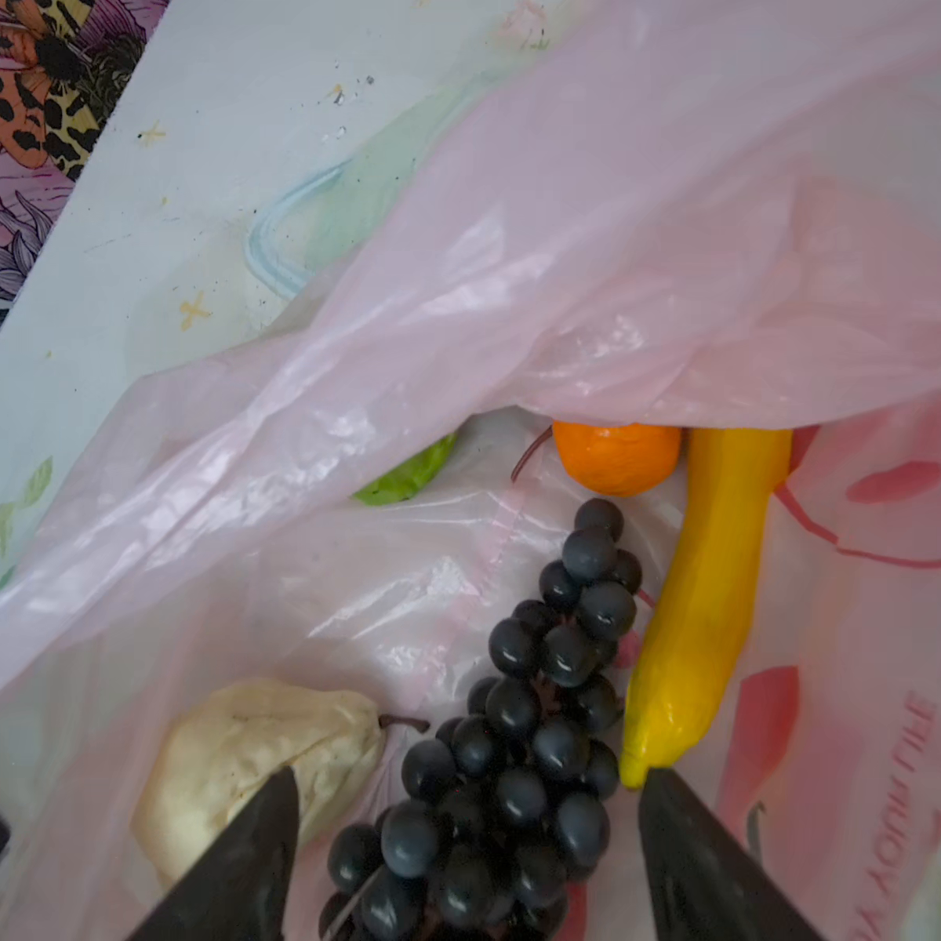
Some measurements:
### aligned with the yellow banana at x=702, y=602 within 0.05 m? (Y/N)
N

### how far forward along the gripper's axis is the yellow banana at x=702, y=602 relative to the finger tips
0.076 m

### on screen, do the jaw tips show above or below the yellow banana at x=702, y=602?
below

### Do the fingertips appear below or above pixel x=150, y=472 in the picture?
below

